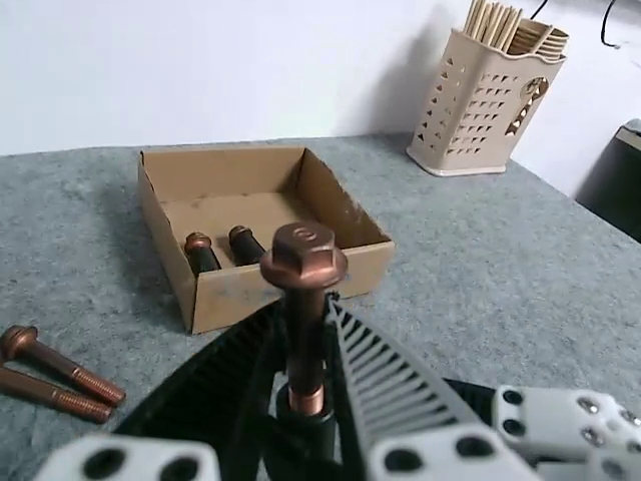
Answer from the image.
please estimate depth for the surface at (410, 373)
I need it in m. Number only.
0.09
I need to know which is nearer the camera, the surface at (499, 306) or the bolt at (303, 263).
bolt at (303, 263)
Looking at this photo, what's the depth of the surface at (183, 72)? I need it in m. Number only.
0.46
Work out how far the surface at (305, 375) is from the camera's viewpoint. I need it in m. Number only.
0.12
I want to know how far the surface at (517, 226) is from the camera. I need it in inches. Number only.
21
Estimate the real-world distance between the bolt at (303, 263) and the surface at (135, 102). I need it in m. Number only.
0.41
